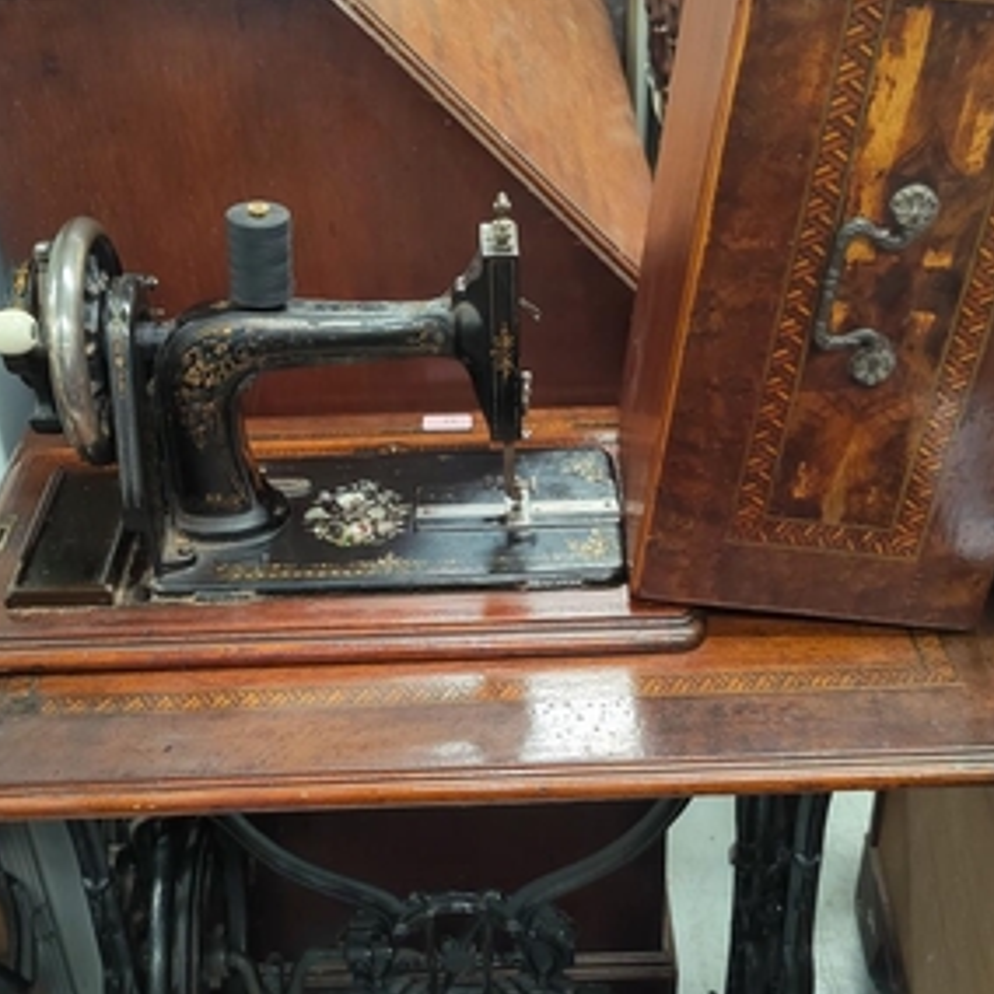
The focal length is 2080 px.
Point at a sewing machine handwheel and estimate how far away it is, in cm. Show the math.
Pixel: (78, 334)
Edge pixels: (75, 222), (85, 460)
Size in the image = sqrt((85 - 75)^2 + (460 - 222)^2) = 238 px
Physical size ≈ 14.4 cm
Depth = focal length * physical size / size in the image = 2080 * 14.4 / 238 = 125.8 cm
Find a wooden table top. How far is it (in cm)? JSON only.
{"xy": [467, 729], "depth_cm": 124.4}
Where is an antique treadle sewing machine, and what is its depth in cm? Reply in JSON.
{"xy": [390, 953], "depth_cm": 146.3}
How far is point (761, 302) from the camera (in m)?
1.198
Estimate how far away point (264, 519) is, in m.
1.380
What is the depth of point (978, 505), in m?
1.278
